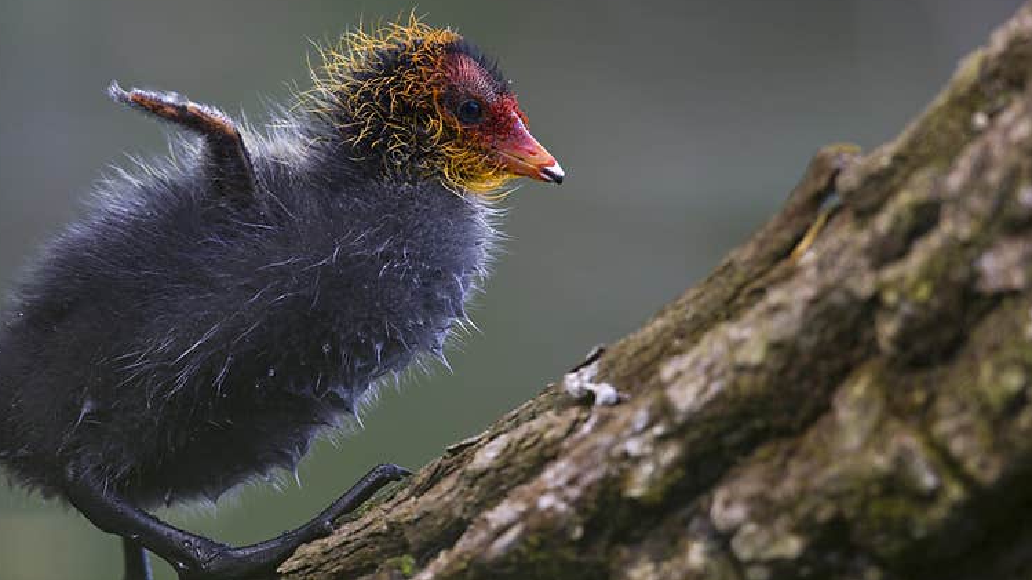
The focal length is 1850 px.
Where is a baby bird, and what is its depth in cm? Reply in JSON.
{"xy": [247, 299], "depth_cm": 26.4}
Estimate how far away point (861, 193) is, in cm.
20.5
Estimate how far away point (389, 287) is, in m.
0.268
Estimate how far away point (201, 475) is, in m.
0.284
